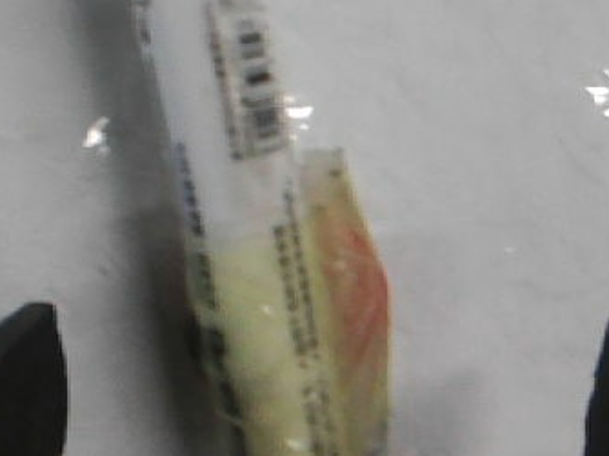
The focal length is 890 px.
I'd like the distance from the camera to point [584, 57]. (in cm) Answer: 14.1
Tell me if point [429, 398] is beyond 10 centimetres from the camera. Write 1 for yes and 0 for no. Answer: 1
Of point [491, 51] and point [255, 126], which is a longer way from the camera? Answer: point [491, 51]
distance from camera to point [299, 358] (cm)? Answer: 11.7
